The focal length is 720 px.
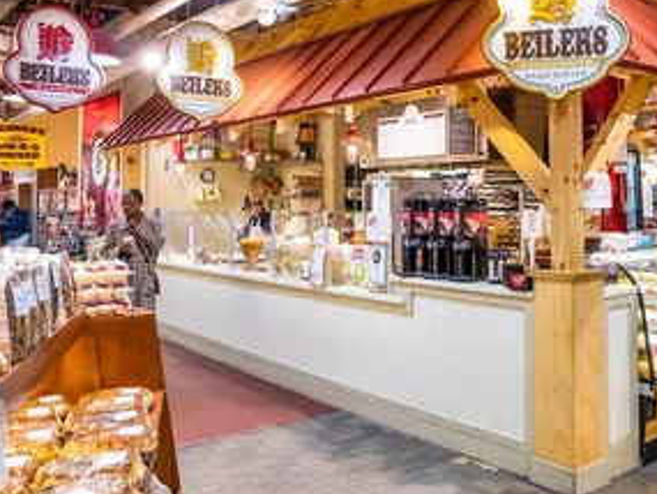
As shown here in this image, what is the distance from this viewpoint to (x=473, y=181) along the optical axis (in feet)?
28.5

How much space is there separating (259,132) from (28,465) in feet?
39.3

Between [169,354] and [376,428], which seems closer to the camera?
[376,428]

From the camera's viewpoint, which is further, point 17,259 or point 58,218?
point 58,218

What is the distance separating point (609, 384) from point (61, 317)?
3.48 metres

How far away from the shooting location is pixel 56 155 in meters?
16.9

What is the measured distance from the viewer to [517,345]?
15.9 ft

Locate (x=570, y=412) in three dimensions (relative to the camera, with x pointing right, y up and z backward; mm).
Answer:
(1511, -1017, -4456)

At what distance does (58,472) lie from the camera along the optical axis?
7.10 ft

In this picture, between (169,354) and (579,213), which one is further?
(169,354)

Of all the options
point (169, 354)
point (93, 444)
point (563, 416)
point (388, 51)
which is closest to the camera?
point (93, 444)

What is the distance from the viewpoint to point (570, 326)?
176 inches

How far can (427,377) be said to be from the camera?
5.59 m

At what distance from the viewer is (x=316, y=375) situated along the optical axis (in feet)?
22.4

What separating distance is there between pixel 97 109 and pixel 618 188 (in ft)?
33.5

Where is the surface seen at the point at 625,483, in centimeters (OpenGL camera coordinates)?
(194, -152, -466)

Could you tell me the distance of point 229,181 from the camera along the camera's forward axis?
13.9 metres

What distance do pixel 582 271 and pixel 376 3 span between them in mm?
3449

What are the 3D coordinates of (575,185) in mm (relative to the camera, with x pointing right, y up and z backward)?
(1611, 397, -4529)

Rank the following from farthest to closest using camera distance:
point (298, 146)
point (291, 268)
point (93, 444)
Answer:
point (298, 146), point (291, 268), point (93, 444)

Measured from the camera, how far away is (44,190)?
17.1 m

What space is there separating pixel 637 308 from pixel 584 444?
3.56 ft

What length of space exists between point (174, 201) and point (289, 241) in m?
6.42
